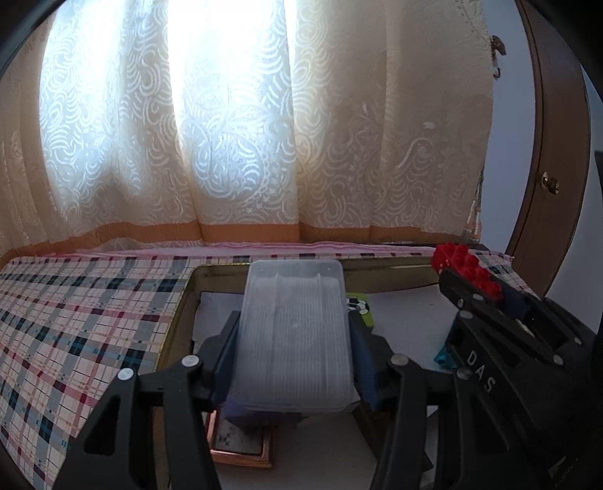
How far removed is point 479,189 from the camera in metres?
0.351

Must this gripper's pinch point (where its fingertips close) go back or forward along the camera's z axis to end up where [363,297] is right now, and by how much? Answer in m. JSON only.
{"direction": "forward", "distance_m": 0.056}

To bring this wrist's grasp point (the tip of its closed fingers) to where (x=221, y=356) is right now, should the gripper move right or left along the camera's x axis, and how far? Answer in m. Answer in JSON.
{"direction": "left", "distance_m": 0.028}

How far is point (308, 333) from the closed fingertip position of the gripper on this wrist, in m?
0.031

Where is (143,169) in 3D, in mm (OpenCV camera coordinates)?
(-197, -115, 238)

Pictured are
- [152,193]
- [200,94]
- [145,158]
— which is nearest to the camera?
[200,94]

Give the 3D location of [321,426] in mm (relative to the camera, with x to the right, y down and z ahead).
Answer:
(18, 111, 122)

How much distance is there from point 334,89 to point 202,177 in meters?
0.197

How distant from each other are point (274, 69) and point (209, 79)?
74 mm

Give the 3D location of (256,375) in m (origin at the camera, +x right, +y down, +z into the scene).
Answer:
(-0.016, 0.050, 0.088)

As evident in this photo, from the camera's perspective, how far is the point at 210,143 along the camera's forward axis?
0.235 meters

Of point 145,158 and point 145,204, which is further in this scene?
point 145,204

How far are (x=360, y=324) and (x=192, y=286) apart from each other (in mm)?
144

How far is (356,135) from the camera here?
0.247 m

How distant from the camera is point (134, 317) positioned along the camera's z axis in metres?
0.195

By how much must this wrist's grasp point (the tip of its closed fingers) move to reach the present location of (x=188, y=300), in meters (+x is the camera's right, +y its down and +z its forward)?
(-0.088, 0.000, 0.043)

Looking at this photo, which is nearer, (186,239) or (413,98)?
(413,98)

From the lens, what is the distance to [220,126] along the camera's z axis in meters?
0.222

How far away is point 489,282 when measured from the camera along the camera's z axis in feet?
0.387

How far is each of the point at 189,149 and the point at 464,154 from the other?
1.292 feet

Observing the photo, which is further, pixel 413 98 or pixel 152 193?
pixel 152 193

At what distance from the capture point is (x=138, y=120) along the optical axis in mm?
194

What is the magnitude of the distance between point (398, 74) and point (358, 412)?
0.343m

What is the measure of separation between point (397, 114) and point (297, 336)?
28.0cm

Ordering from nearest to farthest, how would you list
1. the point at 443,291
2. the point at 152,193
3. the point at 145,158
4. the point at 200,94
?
1. the point at 443,291
2. the point at 200,94
3. the point at 145,158
4. the point at 152,193

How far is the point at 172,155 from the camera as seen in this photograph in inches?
9.31

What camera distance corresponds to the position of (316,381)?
0.087 m
